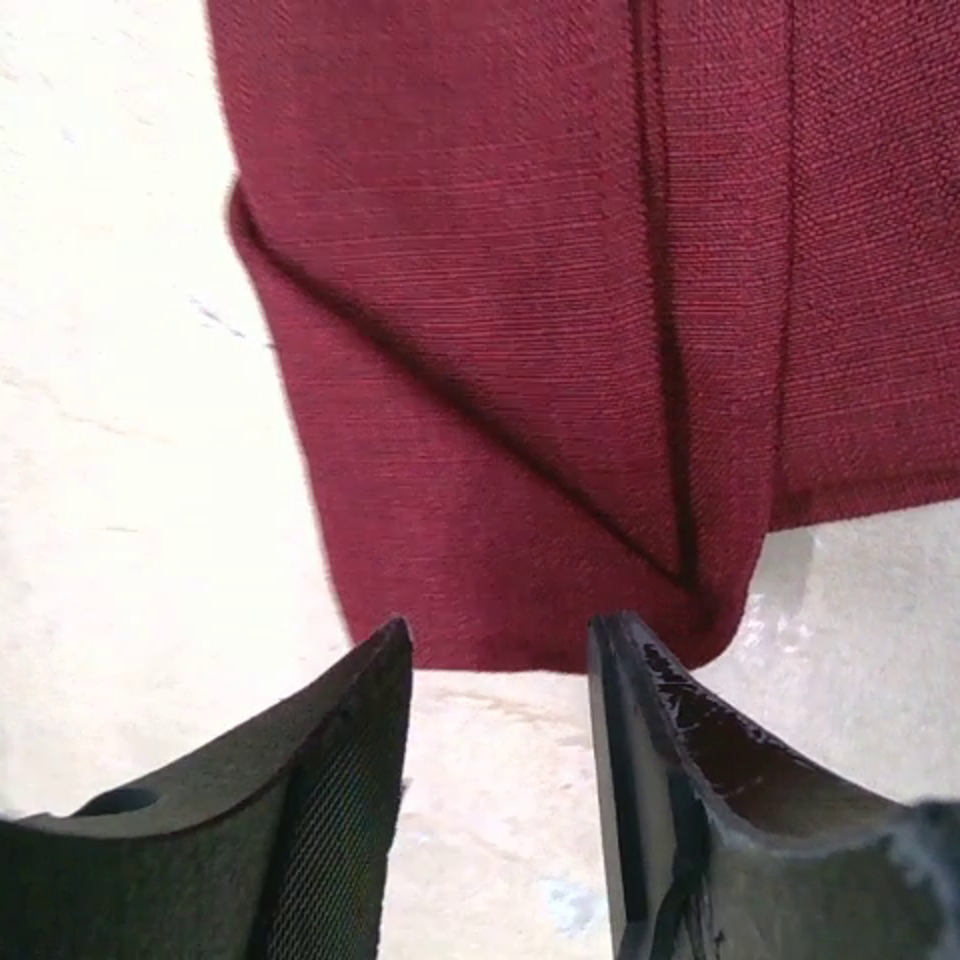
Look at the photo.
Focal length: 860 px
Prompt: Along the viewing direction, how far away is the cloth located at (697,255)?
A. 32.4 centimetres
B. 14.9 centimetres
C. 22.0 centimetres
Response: B.

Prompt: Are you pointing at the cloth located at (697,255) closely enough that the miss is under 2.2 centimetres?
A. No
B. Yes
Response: A.

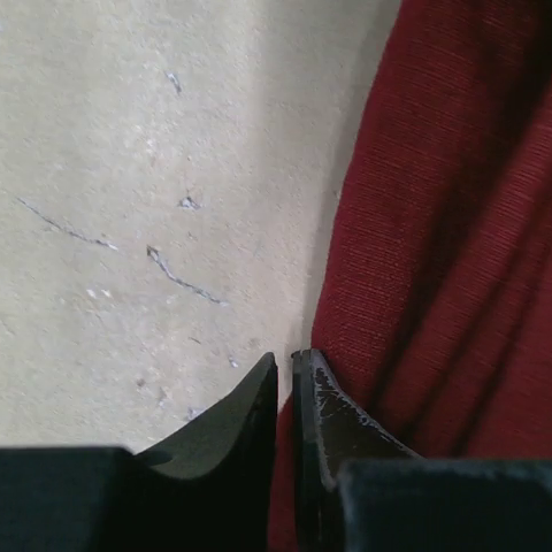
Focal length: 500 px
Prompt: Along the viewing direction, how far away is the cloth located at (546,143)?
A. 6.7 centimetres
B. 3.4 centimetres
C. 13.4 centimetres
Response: C.

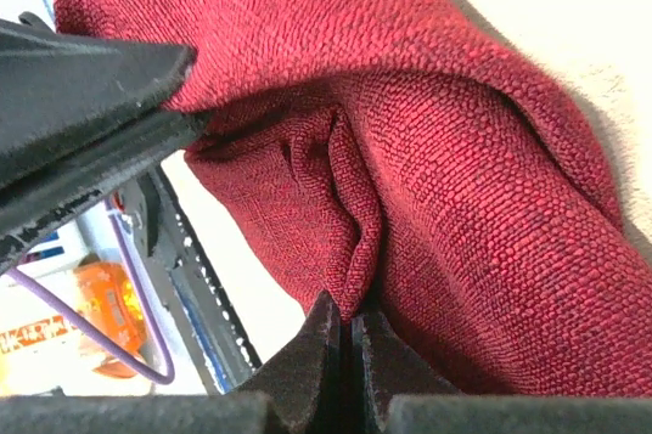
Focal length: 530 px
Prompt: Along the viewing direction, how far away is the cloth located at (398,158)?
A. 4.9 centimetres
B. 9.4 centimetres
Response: B.

